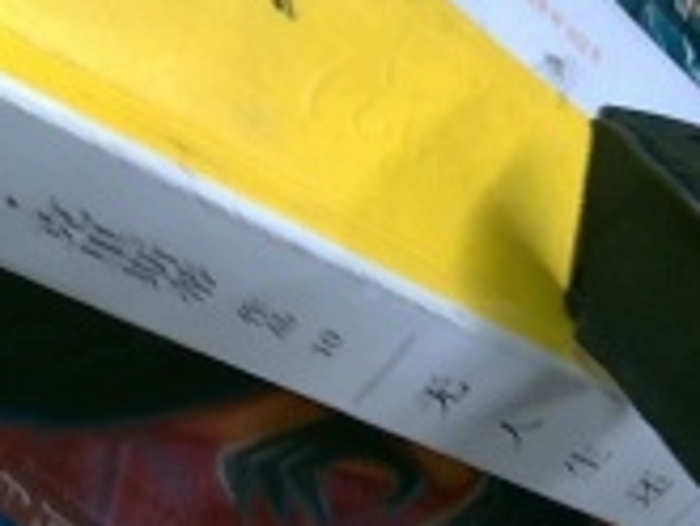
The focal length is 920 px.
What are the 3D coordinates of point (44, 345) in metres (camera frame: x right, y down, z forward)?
(-0.044, 0.012, 0.128)

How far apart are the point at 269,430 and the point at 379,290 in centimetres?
5.1

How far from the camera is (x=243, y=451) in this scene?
0.133m

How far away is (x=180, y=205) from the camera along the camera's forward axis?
0.259ft

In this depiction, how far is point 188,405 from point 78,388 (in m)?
0.016

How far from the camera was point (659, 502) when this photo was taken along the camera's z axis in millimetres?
104

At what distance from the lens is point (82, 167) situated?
0.071 metres

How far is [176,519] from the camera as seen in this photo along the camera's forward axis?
0.124 meters

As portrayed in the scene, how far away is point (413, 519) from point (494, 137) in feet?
0.193

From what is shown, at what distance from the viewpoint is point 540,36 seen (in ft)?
0.399

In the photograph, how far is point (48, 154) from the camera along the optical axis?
69 mm

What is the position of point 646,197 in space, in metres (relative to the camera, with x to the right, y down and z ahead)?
(0.025, -0.006, 0.083)

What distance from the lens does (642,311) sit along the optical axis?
0.279 ft

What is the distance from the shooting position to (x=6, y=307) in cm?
12.8

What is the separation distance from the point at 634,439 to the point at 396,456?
52mm

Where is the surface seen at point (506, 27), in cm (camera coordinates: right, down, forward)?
(1.9, -3.0, 11.8)
